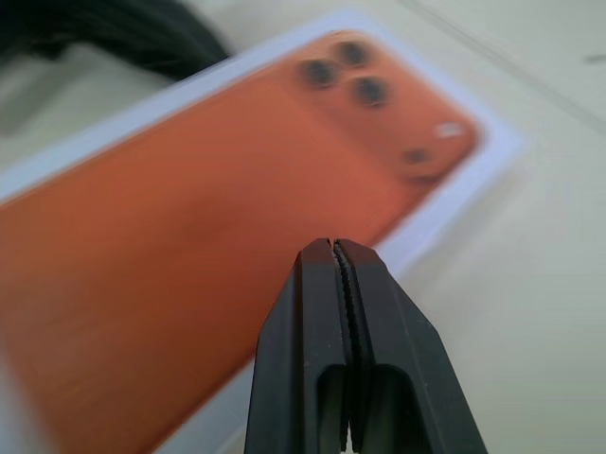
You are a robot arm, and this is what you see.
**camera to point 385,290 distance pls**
70mm

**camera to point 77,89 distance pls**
155mm

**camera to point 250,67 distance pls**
131mm

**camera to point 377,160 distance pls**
122mm

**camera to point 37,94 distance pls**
154mm

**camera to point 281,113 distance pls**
124mm

